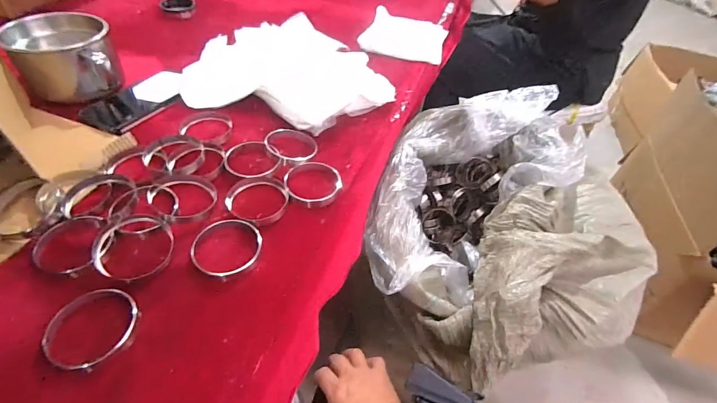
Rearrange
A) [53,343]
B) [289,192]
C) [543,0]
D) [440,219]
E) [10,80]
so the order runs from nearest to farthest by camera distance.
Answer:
[53,343] → [289,192] → [10,80] → [440,219] → [543,0]

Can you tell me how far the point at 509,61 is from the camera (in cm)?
104.4

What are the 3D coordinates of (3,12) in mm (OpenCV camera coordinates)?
(-696, -370, 692)

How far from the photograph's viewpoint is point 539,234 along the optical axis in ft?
1.65

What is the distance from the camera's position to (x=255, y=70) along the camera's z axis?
59.5 centimetres

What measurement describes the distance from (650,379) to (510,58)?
1.05 metres

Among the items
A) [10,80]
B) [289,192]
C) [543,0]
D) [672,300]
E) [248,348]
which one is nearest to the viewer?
[248,348]

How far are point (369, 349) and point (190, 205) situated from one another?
0.64 metres

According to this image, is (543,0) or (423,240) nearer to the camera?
(423,240)

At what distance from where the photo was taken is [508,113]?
2.100 feet

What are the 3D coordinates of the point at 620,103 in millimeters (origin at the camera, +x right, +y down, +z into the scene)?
(1533, -573, 2065)

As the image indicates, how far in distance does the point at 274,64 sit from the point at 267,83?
0.06 meters

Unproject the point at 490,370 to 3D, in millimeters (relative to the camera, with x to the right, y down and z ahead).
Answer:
(169, 218, 454)

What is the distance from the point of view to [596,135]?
207.5 cm

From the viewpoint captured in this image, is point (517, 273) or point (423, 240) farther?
point (423, 240)

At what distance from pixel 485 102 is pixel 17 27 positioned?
0.75 m

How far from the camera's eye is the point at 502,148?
0.69m

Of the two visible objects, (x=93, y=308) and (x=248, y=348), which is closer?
(x=93, y=308)

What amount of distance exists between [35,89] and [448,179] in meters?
0.72

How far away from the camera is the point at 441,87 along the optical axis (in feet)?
3.64

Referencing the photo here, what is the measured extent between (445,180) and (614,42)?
0.73 meters

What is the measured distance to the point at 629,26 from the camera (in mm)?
961

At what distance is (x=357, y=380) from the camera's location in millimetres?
395
